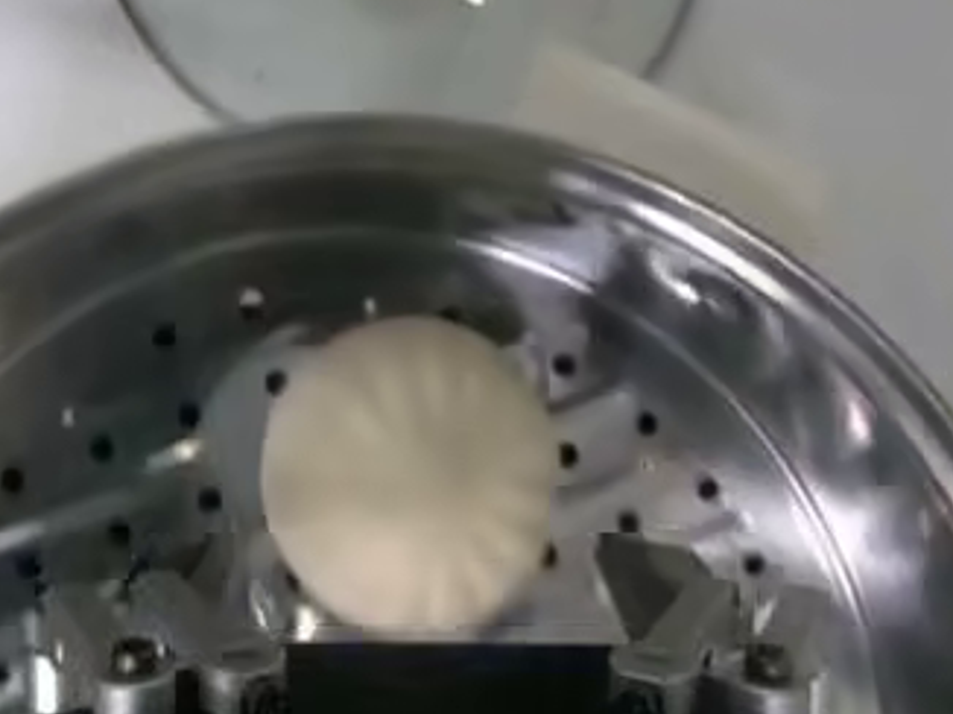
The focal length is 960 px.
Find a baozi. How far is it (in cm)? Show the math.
Location: (407, 472)
Edges: (261, 474), (556, 474)
Apparent size = 556 - 261 = 295 px
True size ~ 7.0 cm
Depth = focal length * true size / apparent size = 960 * 7.0 / 295 = 22.8 cm
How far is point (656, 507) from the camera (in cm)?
25.7
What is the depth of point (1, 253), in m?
0.19
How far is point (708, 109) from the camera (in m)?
0.44
